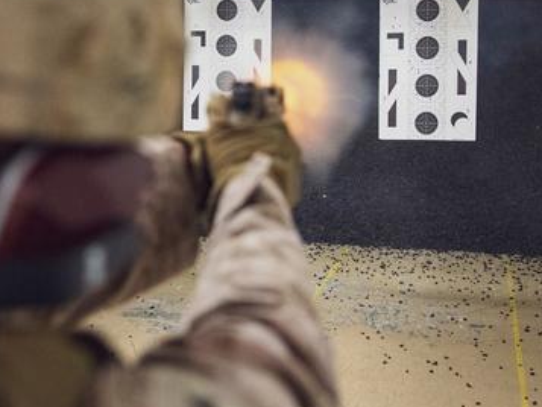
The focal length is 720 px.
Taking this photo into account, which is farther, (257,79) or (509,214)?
(509,214)

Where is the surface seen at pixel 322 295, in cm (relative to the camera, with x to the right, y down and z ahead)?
(27, 49, 384)

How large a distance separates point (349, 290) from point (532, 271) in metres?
1.30

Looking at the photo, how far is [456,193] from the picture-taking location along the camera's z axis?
5.14 metres

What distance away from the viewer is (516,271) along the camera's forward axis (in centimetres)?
446

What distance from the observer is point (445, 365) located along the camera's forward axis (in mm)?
2800

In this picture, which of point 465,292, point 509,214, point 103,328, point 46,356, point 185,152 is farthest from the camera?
point 509,214

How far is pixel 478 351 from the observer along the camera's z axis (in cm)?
295

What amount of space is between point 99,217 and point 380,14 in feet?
16.5

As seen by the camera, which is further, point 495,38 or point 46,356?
point 495,38

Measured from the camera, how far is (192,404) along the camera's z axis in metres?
0.44

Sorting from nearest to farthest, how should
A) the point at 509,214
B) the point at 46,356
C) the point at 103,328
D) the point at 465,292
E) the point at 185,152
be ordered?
1. the point at 46,356
2. the point at 185,152
3. the point at 103,328
4. the point at 465,292
5. the point at 509,214

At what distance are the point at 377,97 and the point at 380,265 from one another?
136 cm

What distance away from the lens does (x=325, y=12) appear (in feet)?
17.4

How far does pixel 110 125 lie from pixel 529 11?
505cm

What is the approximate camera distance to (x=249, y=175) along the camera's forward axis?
788 mm

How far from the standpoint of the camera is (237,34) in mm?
5536

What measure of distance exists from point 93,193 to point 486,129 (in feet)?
16.3

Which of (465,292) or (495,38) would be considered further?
(495,38)

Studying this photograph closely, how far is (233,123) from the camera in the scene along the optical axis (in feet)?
3.01

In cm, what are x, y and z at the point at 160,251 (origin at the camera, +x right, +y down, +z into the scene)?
(-12, 5, 80)

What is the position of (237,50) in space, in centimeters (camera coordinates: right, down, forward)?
(-26, -118, 555)

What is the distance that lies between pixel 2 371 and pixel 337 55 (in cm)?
510
